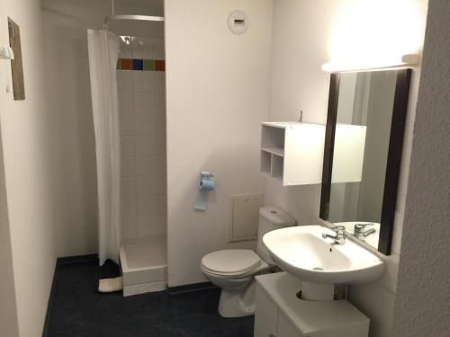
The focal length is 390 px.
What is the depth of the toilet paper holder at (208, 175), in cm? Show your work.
Edge pixels: (199, 174), (214, 175)
Physical span ≈ 11.3 cm
Span in the image = √((214 − 199)² + (175 − 174)²) = 15 px
Distance from the camera = focal length × physical span ÷ span in the image = 390 × 11.3 ÷ 15 = 293.8 cm
